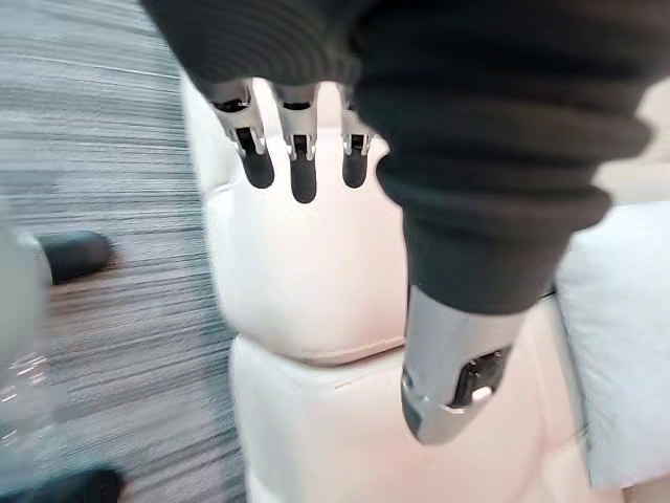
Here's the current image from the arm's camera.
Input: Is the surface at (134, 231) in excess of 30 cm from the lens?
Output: Yes
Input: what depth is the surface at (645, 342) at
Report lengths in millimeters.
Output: 385 mm from the camera.
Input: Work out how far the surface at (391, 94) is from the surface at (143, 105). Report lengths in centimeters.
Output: roughly 65 cm
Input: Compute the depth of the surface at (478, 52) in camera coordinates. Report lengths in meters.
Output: About 0.05 m from the camera.
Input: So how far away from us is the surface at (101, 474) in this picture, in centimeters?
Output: The depth is 47 cm.
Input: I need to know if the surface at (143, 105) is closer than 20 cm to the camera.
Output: No
